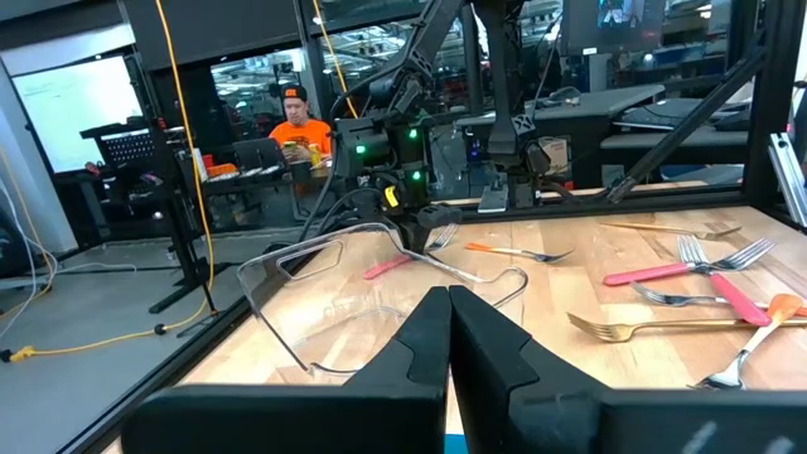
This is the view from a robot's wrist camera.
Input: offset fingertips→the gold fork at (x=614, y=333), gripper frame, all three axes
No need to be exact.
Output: right by 7 in, then down by 7 in, then forward by 9 in
